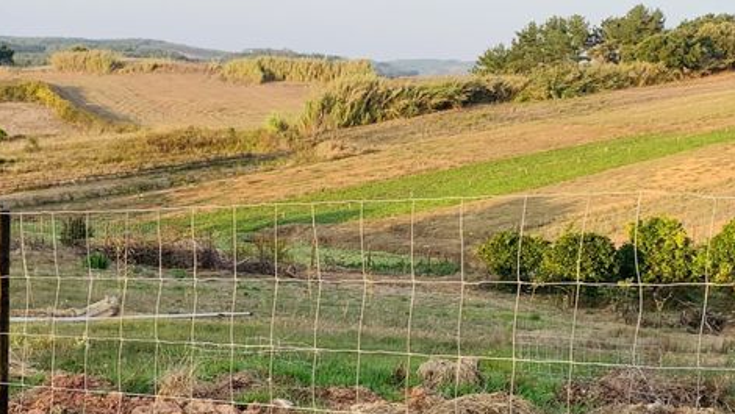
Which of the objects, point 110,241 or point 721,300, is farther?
point 110,241

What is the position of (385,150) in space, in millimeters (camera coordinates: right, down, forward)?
(677, -2175, 41136)

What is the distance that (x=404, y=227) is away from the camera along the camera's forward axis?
27542 mm

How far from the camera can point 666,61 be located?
65.3 m

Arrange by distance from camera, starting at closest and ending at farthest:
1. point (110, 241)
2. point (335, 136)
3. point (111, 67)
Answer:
point (110, 241) → point (335, 136) → point (111, 67)

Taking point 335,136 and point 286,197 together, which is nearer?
point 286,197

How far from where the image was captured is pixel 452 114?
51764 millimetres

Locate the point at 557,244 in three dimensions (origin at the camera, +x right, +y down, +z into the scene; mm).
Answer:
(3239, 648, 18227)

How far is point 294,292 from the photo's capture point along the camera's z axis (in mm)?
17535

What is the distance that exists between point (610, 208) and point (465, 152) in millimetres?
14191

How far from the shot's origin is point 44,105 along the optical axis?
5649 centimetres

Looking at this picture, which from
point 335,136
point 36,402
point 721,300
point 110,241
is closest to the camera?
point 36,402

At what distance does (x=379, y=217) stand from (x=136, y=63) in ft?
155

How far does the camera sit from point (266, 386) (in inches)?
370

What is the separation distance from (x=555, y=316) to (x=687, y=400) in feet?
21.7

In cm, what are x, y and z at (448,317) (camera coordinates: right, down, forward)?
(116, 161, 1526)

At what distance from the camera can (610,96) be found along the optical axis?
56573 millimetres

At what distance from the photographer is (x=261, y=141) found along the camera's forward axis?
145 ft

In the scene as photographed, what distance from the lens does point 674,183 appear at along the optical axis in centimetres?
3074

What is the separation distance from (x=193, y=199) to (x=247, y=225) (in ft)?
16.3

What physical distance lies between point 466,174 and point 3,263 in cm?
3179

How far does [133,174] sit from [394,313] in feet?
74.2
